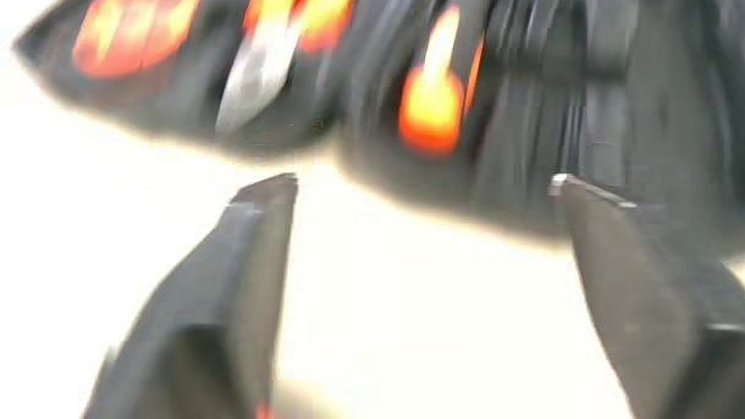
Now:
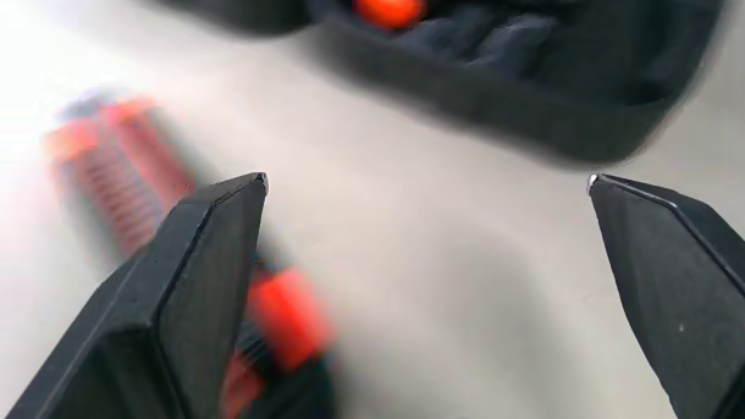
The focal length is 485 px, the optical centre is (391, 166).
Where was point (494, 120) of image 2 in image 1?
hidden
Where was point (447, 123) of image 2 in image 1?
[539, 242]
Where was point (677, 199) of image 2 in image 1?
on the gripper
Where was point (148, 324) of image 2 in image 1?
on the gripper
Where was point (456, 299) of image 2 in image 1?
out of view
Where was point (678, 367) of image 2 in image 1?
on the gripper
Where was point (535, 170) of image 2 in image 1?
hidden
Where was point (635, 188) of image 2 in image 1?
on the gripper
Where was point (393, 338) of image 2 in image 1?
out of view
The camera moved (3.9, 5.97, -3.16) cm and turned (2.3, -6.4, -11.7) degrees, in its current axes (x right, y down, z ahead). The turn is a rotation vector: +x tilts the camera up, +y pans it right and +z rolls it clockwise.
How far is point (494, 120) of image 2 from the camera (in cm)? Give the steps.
Match in image 1: hidden, so can't triangulate
Depth by eye ≈ 17.4 cm
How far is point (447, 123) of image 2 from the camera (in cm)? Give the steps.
Match in image 1: (539, 242)
Lens distortion: small
Without the rotation = (539, 242) rotated by (-2.3, 6.4, 11.7) degrees = (580, 301)
Parallax in y = 301 - 123 = 178 px
Pixels from centre = 301 - 166 = 135 px
Depth = (focal length · move down - pixels from centre · move ahead) / parallax = (485 · 5.97 - 135 · (-3.16)) / 178 = (2895.45 - (-426.6)) / 178 = 3322.05 / 178 = 18.7 cm
